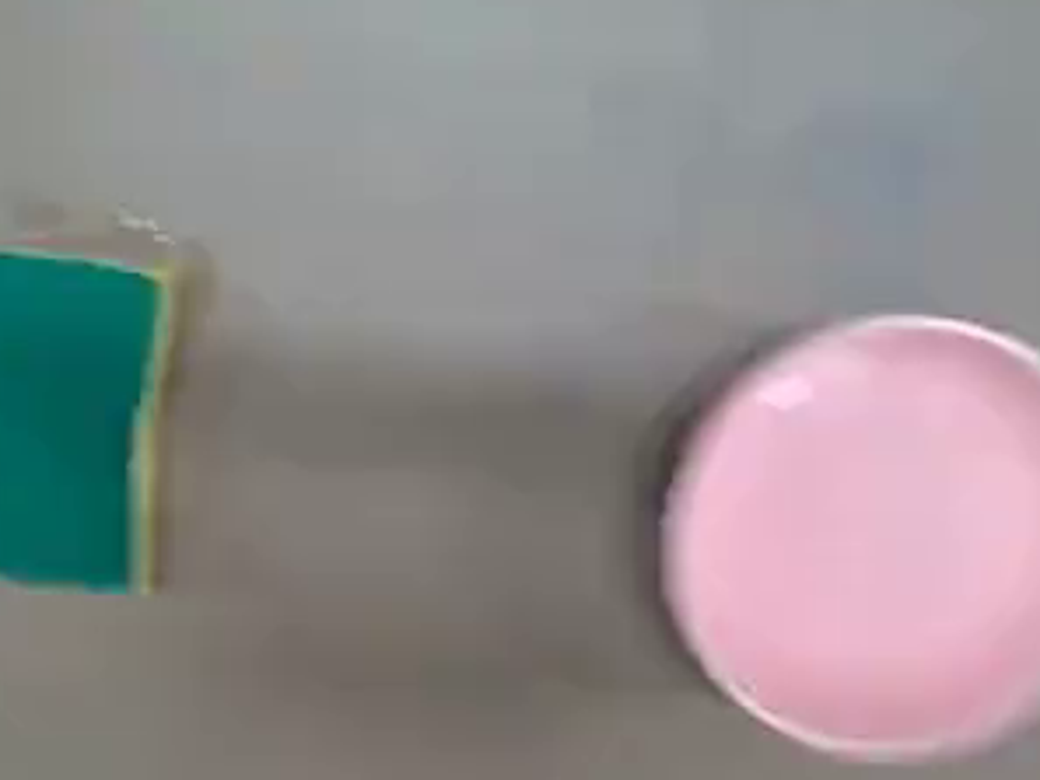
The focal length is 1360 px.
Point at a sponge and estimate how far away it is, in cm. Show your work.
Pixel: (50, 337)
Edge pixels: (34, 581), (60, 253)
Size in pixels = √((60 − 34)² + (581 − 253)²) = 329 px
Real size ≈ 10.4 cm
Distance from the camera = focal length × real size ÷ size in pixels = 1360 × 10.4 ÷ 329 = 43.0 cm
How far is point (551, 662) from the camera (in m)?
0.475
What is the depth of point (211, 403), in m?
0.453
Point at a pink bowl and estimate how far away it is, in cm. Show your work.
Pixel: (901, 519)
Edge pixels: (798, 739), (1000, 335)
Size in pixels = √((1000 − 798)² + (739 − 335)²) = 452 px
Real size ≈ 13.8 cm
Distance from the camera = focal length × real size ÷ size in pixels = 1360 × 13.8 ÷ 452 = 41.5 cm
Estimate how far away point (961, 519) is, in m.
0.444
